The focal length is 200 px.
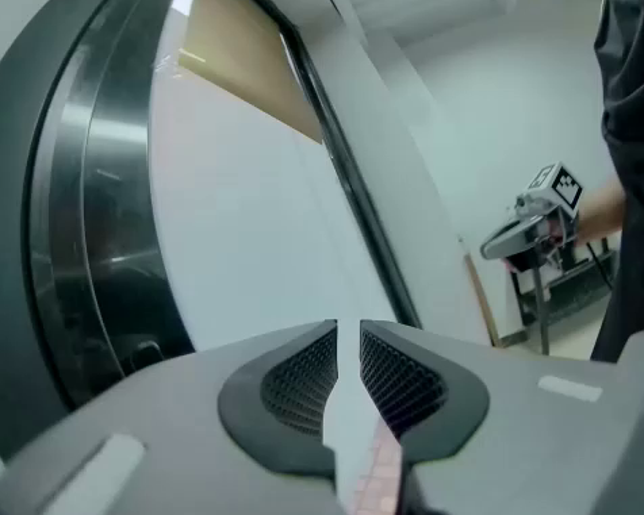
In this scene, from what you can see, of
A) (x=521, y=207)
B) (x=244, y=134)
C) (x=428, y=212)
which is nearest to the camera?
(x=521, y=207)

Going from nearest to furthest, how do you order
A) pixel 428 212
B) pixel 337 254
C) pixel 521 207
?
1. pixel 521 207
2. pixel 337 254
3. pixel 428 212

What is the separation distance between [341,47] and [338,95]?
0.34m

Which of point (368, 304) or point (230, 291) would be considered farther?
point (368, 304)

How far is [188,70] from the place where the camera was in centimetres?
25.5

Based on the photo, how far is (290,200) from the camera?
0.46 meters

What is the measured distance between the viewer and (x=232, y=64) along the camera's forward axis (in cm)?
33.2

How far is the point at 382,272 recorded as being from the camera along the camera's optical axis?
81.6 cm

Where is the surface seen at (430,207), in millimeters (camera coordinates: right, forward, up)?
(471, 787, 211)

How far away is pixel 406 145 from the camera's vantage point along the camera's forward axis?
30.52 inches

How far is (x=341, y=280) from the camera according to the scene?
0.54m

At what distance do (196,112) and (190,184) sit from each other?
0.15 m

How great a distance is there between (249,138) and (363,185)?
56.7cm

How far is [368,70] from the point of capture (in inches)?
29.81

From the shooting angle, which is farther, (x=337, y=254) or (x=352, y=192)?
(x=352, y=192)

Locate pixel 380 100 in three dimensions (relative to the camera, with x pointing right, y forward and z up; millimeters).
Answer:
(266, 771, 745)

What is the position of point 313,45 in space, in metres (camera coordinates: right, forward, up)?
(-0.095, 0.811, 1.211)

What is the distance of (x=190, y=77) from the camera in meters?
0.26

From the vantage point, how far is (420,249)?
825 millimetres

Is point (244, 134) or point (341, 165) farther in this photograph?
point (341, 165)

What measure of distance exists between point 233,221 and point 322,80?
3.346ft

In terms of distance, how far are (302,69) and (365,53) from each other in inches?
14.44
